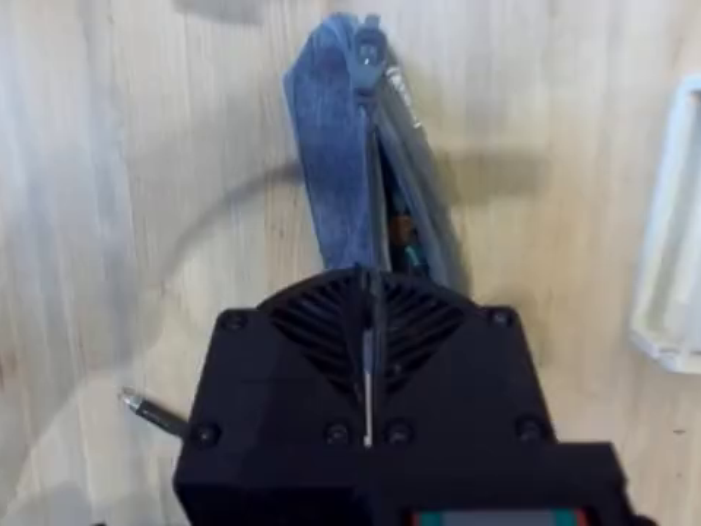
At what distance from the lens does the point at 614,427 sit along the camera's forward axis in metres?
0.405

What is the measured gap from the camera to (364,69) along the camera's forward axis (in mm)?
263

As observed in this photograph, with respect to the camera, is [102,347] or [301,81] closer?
[301,81]

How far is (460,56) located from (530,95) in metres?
0.054

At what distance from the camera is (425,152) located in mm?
287

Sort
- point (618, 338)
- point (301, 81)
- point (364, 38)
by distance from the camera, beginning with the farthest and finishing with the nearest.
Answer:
1. point (618, 338)
2. point (301, 81)
3. point (364, 38)

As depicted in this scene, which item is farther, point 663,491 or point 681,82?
point 663,491

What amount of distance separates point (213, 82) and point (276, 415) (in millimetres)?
286

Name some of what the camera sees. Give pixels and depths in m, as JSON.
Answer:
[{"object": "bag", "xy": [352, 159], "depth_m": 0.287}]

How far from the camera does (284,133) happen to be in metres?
0.362

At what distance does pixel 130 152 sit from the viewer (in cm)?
36.6

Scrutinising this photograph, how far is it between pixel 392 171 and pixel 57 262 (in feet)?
0.834

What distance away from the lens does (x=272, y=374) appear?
0.463 feet

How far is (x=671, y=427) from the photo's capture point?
405 millimetres

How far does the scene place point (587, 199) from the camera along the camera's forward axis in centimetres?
36.9

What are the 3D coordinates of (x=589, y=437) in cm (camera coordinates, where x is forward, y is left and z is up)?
(40.6, -18.3, -13.4)

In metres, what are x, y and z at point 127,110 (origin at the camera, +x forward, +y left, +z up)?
(0.360, 0.149, 0.102)

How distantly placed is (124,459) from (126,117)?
0.834ft
